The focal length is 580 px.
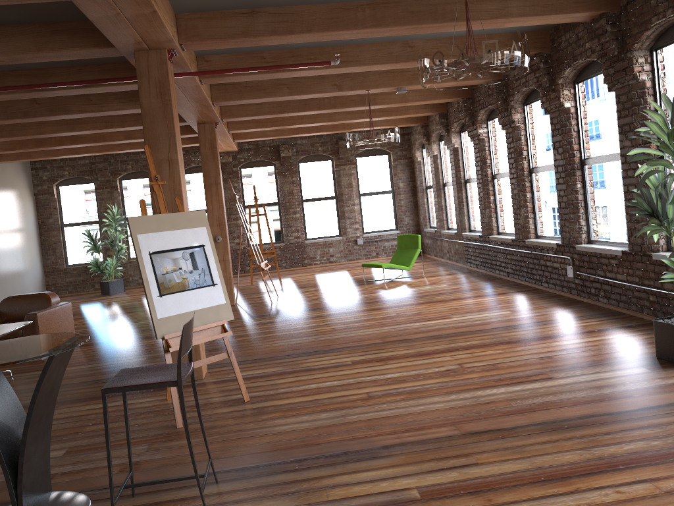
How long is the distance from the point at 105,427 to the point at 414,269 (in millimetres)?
9670

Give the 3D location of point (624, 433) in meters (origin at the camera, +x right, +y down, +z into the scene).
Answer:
(1.67, 1.20, 3.38)

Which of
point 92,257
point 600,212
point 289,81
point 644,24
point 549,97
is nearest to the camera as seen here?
point 644,24

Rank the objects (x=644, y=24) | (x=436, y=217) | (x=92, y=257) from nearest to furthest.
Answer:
1. (x=644, y=24)
2. (x=436, y=217)
3. (x=92, y=257)

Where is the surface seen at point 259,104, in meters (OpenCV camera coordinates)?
(-1.31, -2.04, 9.80)

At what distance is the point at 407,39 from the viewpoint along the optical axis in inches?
277

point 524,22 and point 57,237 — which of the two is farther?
point 57,237

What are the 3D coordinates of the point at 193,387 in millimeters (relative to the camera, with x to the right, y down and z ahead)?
(-797, 896, 3247)

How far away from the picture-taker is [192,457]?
2.86 m

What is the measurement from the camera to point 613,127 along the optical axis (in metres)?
6.55

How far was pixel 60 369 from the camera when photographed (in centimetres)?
312

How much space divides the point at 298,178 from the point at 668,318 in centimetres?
1089

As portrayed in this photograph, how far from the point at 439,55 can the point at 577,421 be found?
255 cm

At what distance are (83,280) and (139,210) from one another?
84.9 inches

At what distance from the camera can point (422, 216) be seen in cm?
1467

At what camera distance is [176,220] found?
4.71 metres

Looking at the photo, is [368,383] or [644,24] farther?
[644,24]

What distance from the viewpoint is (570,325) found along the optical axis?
238 inches

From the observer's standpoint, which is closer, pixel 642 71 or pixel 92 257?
pixel 642 71

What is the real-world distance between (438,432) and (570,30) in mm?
5194

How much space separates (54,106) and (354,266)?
778 centimetres

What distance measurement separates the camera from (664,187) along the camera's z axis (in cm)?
484

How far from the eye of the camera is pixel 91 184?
1436 cm
